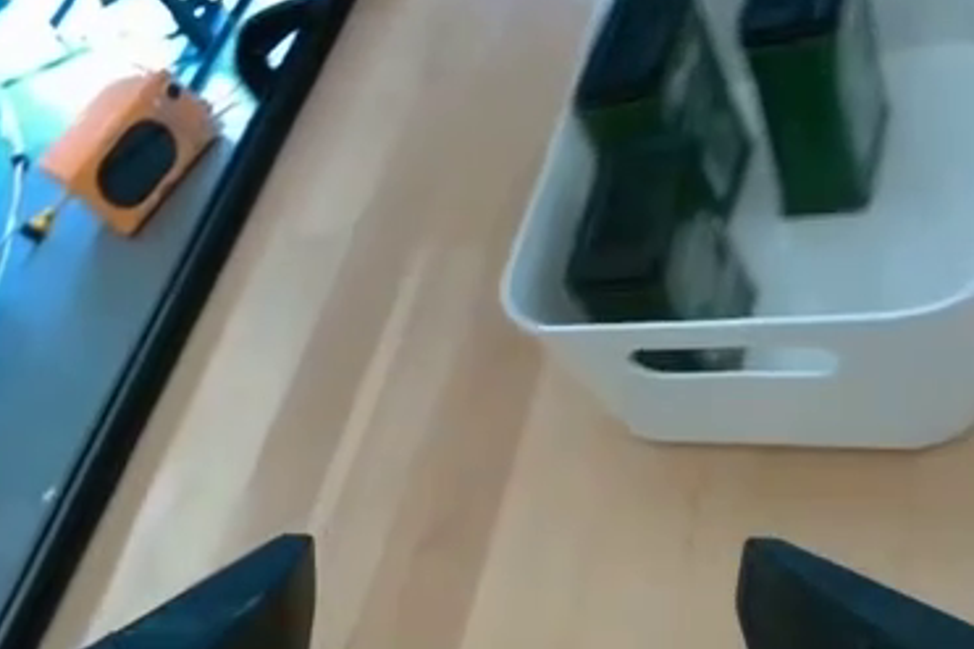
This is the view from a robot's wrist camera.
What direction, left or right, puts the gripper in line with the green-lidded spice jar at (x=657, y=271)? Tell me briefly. Easy: right.
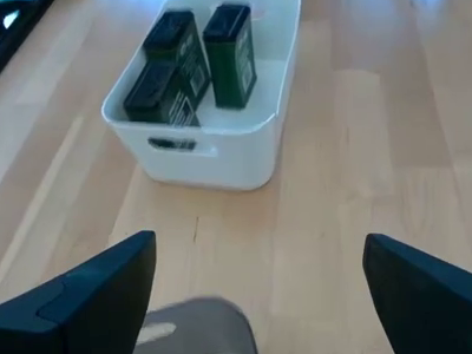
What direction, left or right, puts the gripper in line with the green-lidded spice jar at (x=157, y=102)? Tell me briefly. Easy: left.
